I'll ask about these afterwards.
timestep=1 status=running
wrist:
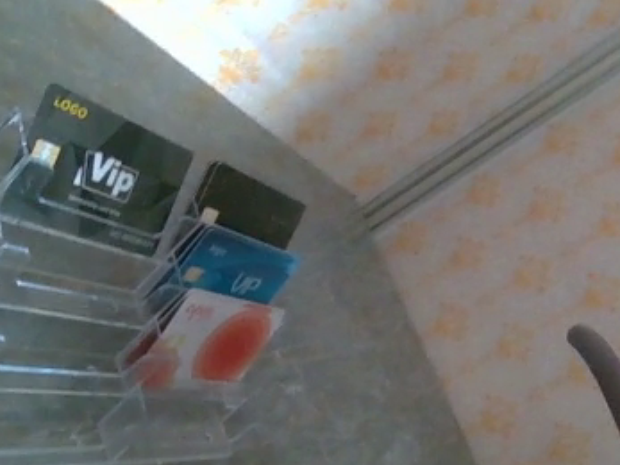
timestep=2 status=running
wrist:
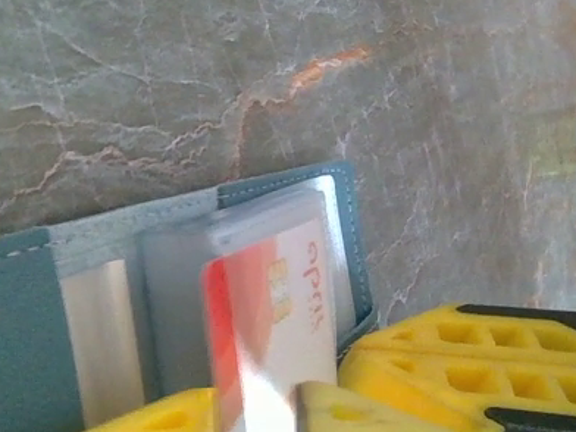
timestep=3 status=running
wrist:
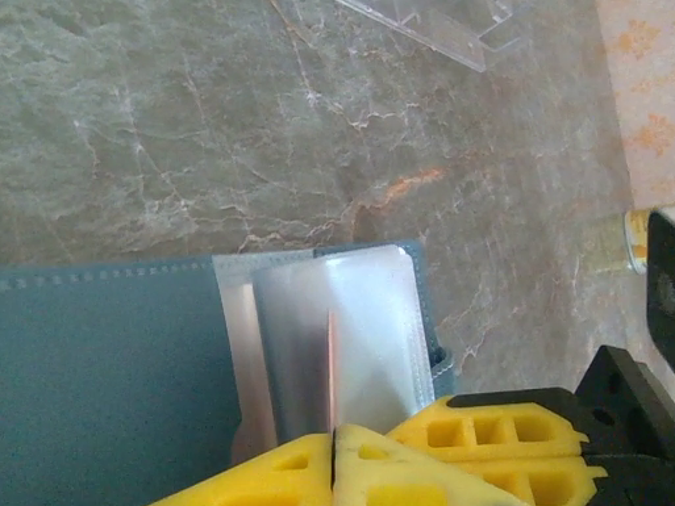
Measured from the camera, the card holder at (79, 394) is 9.3 centimeters away.
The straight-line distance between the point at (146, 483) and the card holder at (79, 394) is 2.3 centimeters.
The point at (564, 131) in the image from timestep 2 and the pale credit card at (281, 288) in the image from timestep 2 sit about 43.7 centimeters from each other.
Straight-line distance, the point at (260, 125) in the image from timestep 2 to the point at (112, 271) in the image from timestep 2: 6.1 centimeters.
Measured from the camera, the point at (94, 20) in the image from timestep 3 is 12.2 centimeters away.
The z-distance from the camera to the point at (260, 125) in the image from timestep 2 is 14.7 centimeters.
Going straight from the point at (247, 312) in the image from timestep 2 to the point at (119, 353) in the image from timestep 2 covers 2.4 centimeters.
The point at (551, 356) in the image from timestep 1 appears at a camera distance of 83.0 centimeters.
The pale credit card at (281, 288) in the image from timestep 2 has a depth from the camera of 11.6 centimeters.
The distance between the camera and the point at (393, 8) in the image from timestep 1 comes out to 76.9 centimeters.
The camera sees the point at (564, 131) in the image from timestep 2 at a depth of 48.0 centimeters.
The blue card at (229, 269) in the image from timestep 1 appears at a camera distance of 37.4 centimeters.
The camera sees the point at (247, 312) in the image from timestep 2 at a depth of 10.5 centimeters.
